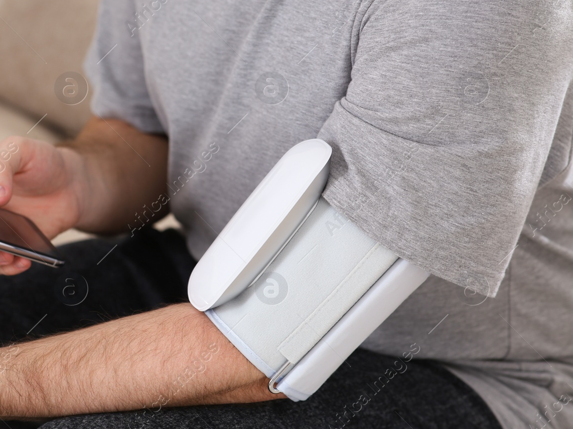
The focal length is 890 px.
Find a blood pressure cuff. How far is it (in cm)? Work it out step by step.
Position in the image: (297, 276)
Opposite edges: (292, 149), (304, 397)
Apparent size = sqrt((304 - 292)**2 + (397 - 149)**2) = 248 px
True size ~ 15.8 cm
Distance from the camera = focal length * true size / apparent size = 890 * 15.8 / 248 = 56.7 cm
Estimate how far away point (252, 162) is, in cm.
67.8
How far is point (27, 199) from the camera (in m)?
0.742
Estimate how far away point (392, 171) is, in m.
0.534
